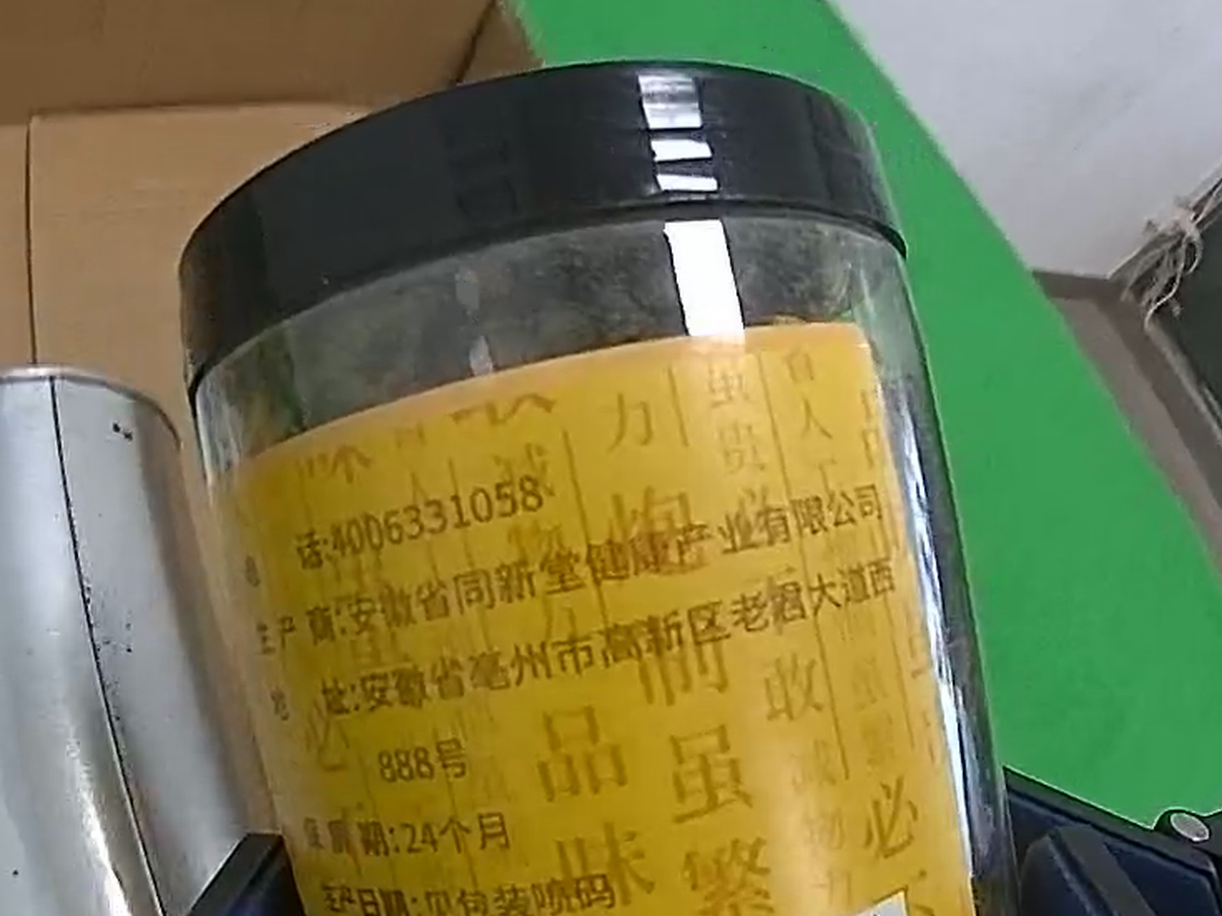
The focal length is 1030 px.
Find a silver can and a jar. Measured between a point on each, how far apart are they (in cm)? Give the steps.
Silver can: at (35, 670), depth ≈ 19.4 cm
Jar: at (601, 637), depth ≈ 9.1 cm
Gap in the image plane ≈ 13.3 cm
Depth gap = 19.4 - 9.1 = 10.3 cm
Straight-line distance = √(gap in the image plane² + depth gap²) = √(13.3² + 10.3²) = 16.8 cm
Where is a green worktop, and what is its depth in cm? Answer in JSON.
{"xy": [800, 2], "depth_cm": 73.0}
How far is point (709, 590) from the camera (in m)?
0.092
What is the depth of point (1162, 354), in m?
2.470
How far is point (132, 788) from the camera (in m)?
0.200
